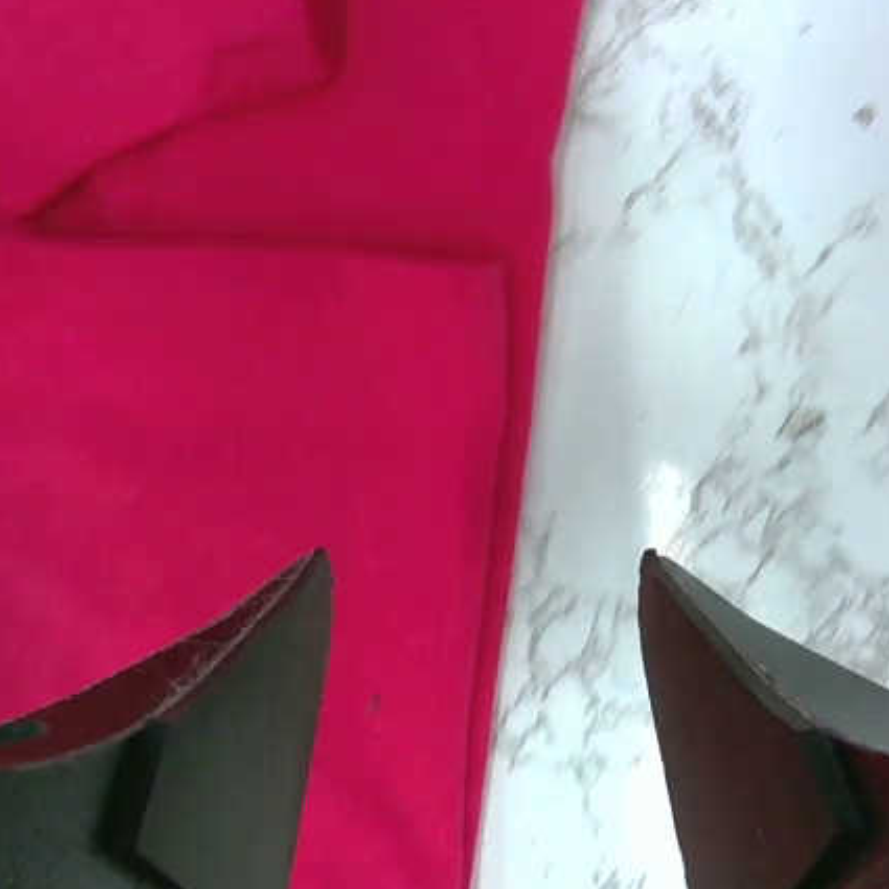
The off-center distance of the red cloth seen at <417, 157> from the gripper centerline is 1.7 centimeters left.
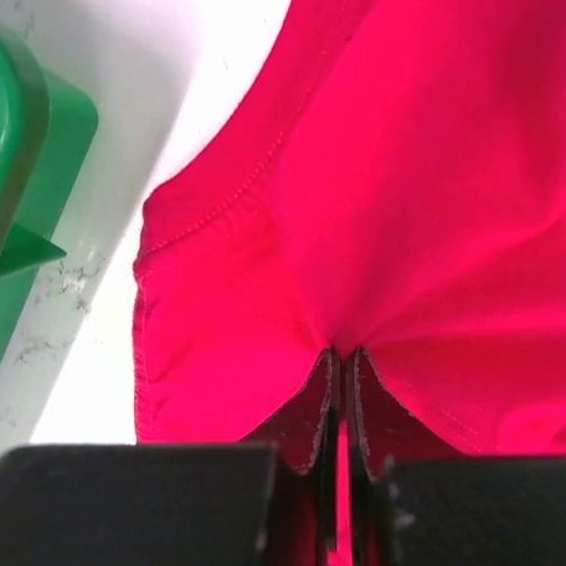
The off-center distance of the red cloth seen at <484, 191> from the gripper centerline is 4.2 centimeters right.
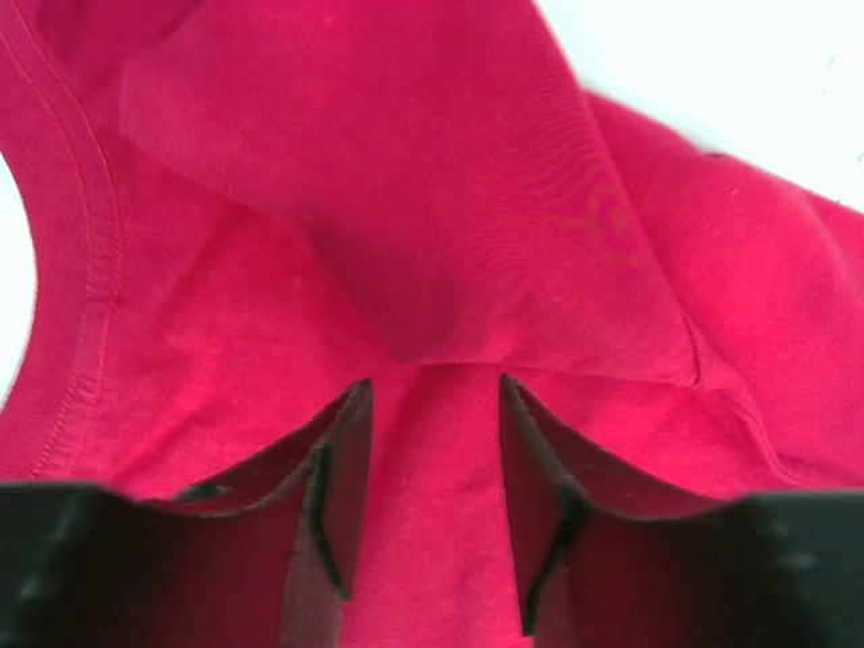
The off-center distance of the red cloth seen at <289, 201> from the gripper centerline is 4.3 centimeters left.
